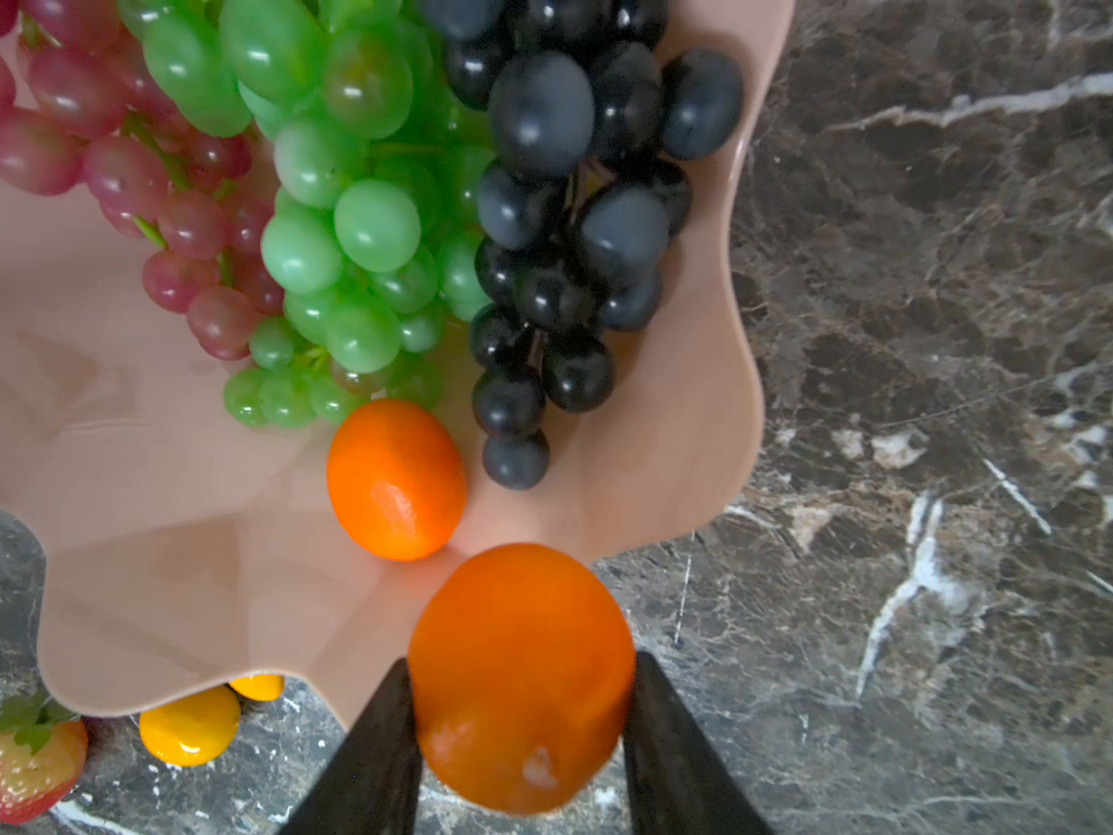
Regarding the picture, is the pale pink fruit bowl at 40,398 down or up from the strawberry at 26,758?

up

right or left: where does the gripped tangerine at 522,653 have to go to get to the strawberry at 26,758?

left

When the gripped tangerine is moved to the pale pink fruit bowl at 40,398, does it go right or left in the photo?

left

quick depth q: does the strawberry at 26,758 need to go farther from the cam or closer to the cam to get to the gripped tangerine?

closer

